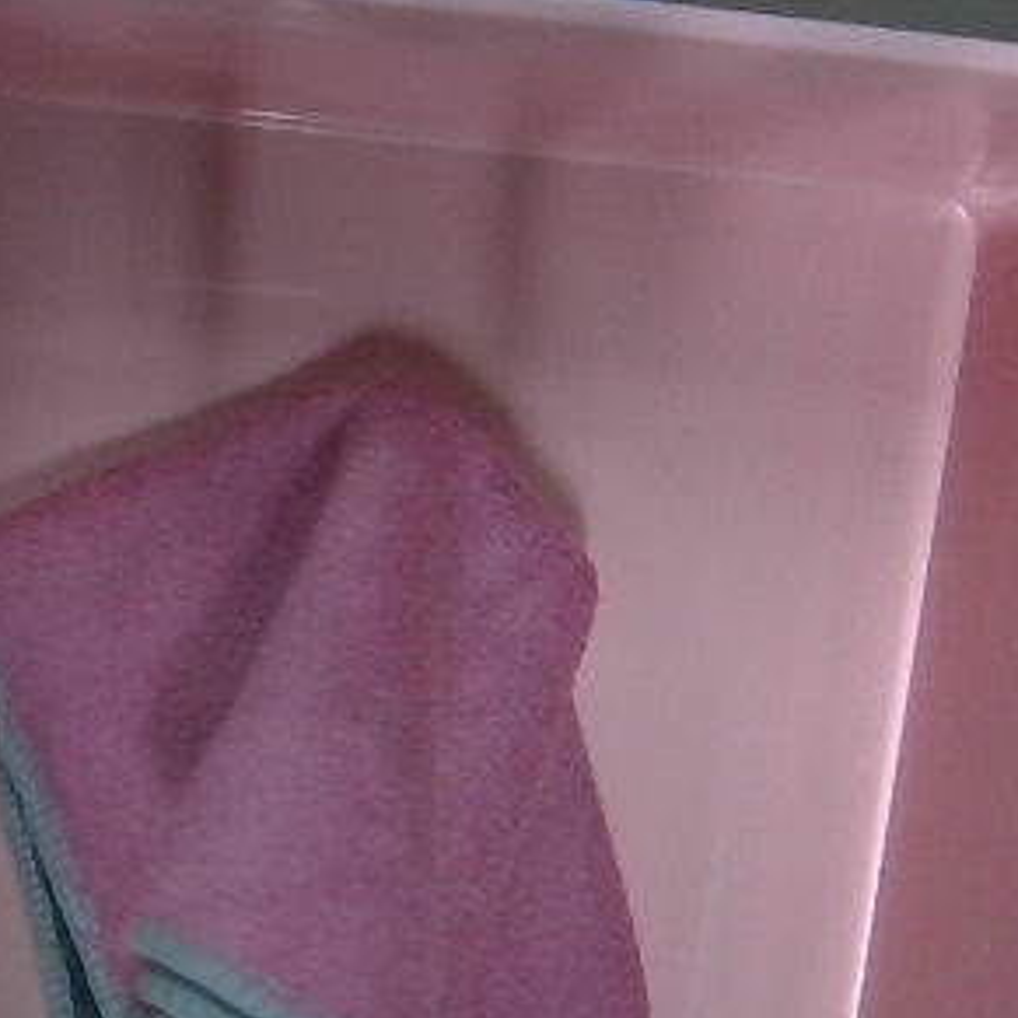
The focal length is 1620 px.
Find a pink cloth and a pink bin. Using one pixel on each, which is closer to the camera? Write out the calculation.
Pink cloth: at (267, 655), depth: about 28.1 cm
Pink bin: at (935, 365), depth: about 32.1 cm
Depths: 28.1 < 32.1
Closer to the camera: pink cloth
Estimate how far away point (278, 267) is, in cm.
31.0
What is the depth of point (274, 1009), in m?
0.259
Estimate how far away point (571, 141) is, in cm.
29.6
